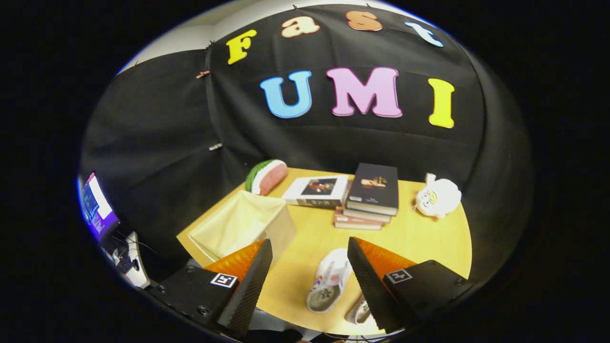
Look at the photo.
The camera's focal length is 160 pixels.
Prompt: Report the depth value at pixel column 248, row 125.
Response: around 36.9 inches

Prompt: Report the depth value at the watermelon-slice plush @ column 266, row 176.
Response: around 26.9 inches

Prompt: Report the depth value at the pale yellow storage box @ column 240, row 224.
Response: around 19.7 inches

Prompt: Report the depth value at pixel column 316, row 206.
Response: around 24.4 inches

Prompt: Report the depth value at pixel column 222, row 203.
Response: around 29.1 inches

